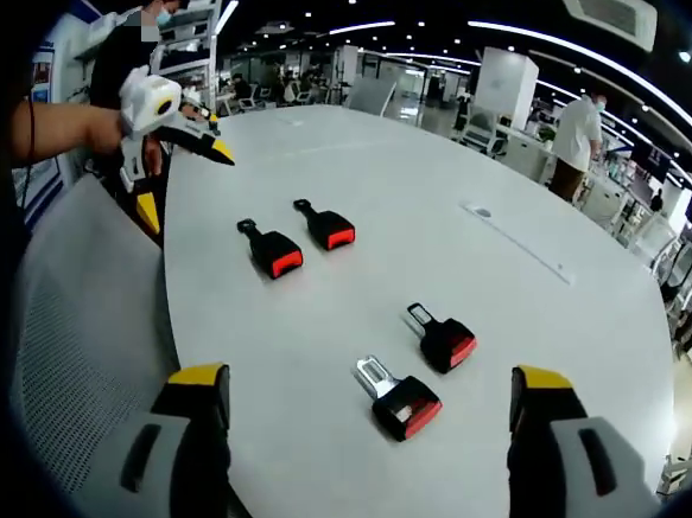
Quick one: depth of the spot at pixel column 480, row 240 (cm)? Just the number.
44.3
Quick one: depth of the spot at pixel column 370, row 465 (cm)? Just the number.
16.8
Quick one: depth of the spot at pixel column 398, row 70 (cm)? Just the number.
506.8
Quick one: depth of the spot at pixel column 516, row 148 (cm)? Just the number.
233.3
Quick one: depth of the spot at pixel column 355, row 213 (cm)? Just the number.
57.6
Quick one: depth of the spot at pixel column 467, row 286 (cm)? Just the number.
34.5
